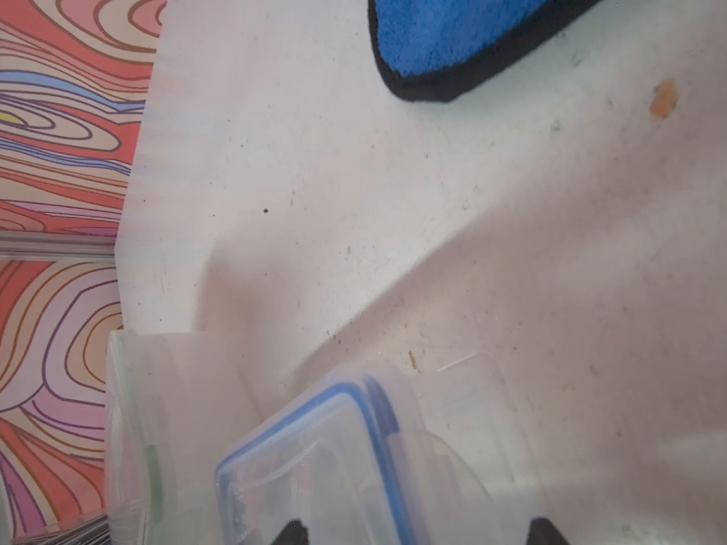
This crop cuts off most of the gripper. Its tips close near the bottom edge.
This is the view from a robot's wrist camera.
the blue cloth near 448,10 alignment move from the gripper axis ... right 9 millimeters, then up 114 millimeters
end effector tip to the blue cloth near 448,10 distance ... 149 millimeters
